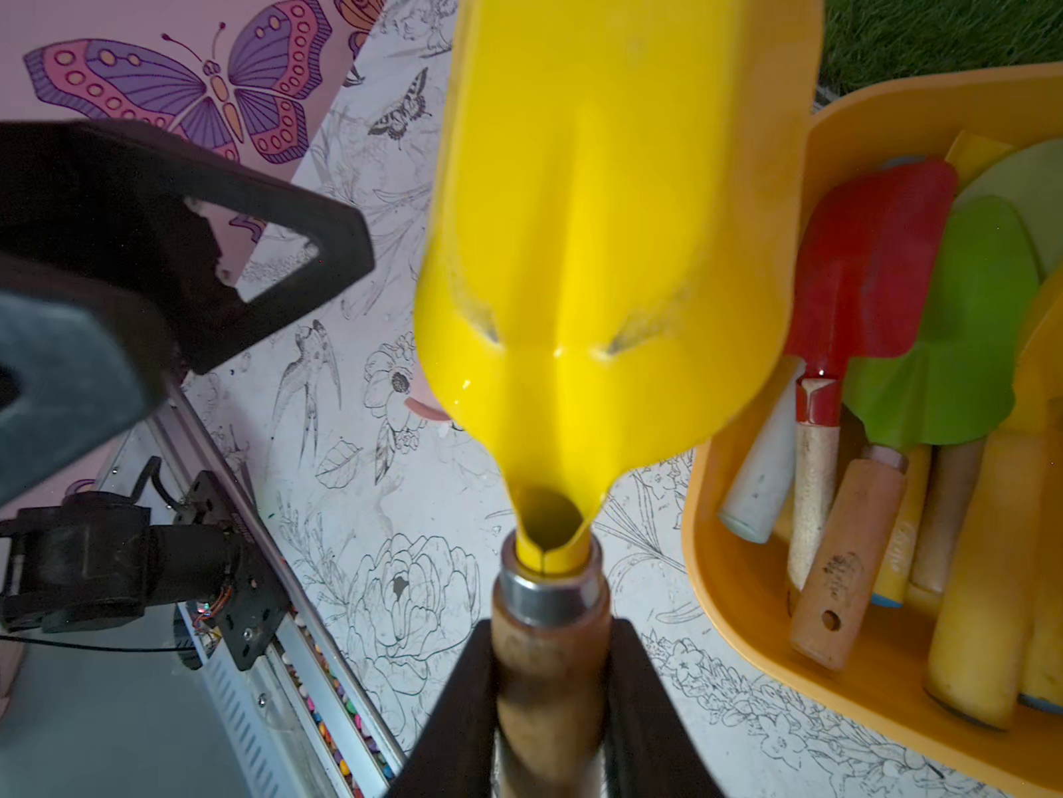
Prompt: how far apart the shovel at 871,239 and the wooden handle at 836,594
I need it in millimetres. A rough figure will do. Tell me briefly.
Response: roughly 143 mm

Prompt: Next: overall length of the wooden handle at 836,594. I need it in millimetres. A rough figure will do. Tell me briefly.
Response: 79 mm.

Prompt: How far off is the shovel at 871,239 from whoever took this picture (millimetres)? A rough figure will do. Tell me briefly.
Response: 201 mm from the camera.

